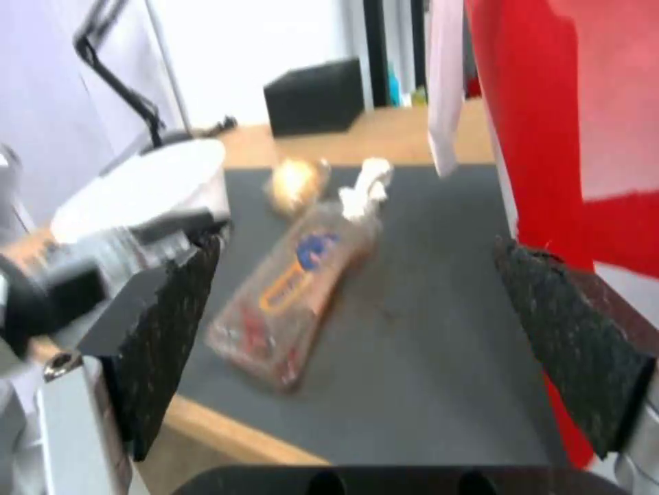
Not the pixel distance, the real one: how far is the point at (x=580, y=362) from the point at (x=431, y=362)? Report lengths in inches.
The distance is about 8.8 in.
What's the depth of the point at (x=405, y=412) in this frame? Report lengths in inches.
It's roughly 10.6 in from the lens.
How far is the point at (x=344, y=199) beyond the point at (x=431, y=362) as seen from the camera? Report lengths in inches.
The point at (x=344, y=199) is 7.2 in farther back.
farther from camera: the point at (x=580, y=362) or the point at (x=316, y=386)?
Looks like the point at (x=316, y=386).
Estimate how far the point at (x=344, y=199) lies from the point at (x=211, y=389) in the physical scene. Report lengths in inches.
10.1 in
